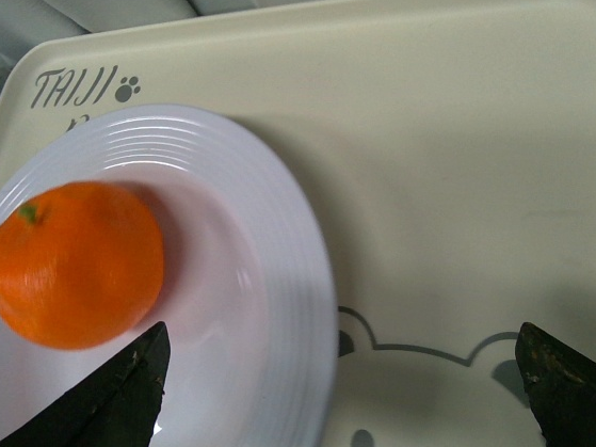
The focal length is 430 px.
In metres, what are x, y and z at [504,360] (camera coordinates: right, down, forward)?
(0.074, 0.049, 0.149)

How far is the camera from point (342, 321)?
175 mm

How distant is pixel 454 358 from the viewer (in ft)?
0.509

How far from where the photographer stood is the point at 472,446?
14.4 centimetres

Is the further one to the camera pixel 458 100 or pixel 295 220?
pixel 458 100

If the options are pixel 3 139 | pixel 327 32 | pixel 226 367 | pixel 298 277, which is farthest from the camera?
pixel 3 139

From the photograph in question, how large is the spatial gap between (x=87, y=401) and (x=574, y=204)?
168mm

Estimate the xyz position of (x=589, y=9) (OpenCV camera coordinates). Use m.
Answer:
(0.120, -0.088, 0.176)

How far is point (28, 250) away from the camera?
0.163 meters

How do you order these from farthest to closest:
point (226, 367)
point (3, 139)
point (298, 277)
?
point (3, 139)
point (226, 367)
point (298, 277)

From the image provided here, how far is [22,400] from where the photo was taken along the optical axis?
8.34 inches

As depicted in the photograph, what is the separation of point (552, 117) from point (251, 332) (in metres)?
0.153

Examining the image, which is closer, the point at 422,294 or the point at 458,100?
the point at 422,294

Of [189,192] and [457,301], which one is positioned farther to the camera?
[189,192]

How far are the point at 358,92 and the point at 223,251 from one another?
101mm

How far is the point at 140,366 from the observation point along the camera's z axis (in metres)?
0.083

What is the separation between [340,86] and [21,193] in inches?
7.25

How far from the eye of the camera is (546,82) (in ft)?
0.575

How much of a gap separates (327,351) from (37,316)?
110mm

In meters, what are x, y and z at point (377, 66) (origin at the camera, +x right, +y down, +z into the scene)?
(0.039, -0.076, 0.208)

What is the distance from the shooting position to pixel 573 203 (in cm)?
15.7

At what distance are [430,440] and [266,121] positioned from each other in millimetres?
164

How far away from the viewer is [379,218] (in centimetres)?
18.4
